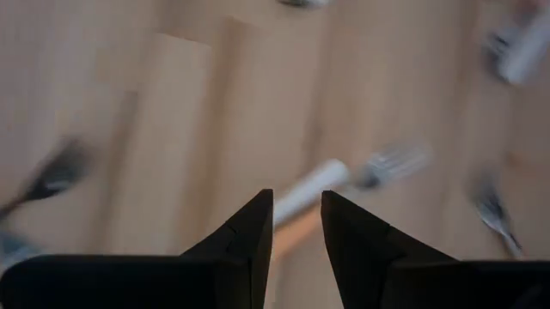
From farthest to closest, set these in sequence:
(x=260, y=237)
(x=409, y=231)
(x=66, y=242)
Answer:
(x=409, y=231) → (x=66, y=242) → (x=260, y=237)

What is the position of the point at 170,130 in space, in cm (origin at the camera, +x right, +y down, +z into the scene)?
(-8.2, -2.0, 21.4)

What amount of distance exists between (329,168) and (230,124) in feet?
0.290

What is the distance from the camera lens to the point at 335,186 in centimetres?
23.3

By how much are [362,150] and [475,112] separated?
0.118 m

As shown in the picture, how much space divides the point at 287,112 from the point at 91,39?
0.159 metres

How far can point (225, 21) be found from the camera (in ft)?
0.730

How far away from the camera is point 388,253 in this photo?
0.198 feet

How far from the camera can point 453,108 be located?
0.251m

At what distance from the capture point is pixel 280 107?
227 millimetres

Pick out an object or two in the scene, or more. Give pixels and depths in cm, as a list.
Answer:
- white handle (314, 184): 22.7 cm

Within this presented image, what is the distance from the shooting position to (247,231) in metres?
0.070

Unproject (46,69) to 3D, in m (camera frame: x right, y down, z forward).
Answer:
(-0.169, -0.064, 0.202)

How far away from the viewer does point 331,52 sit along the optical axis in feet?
0.772

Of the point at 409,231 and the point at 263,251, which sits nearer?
the point at 263,251

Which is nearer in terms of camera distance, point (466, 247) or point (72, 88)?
point (72, 88)

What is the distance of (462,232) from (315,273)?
141 mm

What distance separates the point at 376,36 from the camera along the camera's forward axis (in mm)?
242
